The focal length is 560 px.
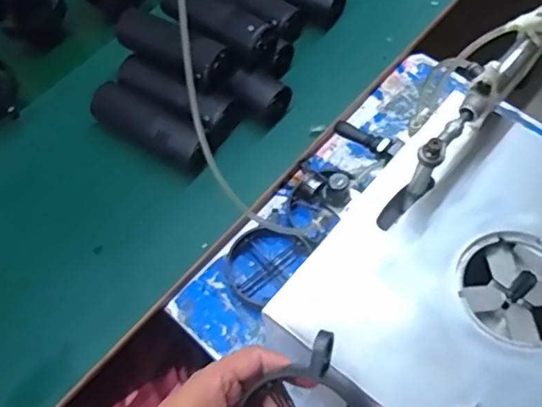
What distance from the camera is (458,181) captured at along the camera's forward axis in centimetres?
51.8

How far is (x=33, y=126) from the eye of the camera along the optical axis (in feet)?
2.399

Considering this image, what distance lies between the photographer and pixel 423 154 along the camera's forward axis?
0.472 metres

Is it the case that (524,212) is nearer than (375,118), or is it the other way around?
(524,212)

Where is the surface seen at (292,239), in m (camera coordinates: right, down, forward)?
(0.025, 0.043, 0.665)

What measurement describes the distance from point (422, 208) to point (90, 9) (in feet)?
2.024

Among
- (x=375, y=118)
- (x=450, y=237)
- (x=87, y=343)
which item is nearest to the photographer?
(x=450, y=237)

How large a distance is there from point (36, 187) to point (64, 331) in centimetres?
18.8

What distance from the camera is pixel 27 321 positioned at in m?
0.613

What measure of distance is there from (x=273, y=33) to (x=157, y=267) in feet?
1.054

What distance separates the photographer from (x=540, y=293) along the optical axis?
19.54 inches

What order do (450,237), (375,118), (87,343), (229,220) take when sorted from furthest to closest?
(375,118) > (229,220) > (87,343) > (450,237)

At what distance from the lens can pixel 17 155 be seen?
711 millimetres

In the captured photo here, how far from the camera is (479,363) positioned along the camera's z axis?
434 millimetres

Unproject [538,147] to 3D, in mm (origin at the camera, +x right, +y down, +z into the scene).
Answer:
(250, -53, 532)

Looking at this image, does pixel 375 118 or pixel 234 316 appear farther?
pixel 375 118

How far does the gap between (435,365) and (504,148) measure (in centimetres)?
22.2

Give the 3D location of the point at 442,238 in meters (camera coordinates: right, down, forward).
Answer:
(0.149, 0.031, 0.491)

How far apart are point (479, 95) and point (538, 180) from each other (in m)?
0.102

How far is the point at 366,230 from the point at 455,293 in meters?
0.090

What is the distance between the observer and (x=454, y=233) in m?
0.494

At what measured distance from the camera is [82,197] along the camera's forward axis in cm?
67.5

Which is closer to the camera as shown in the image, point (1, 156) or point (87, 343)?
point (87, 343)
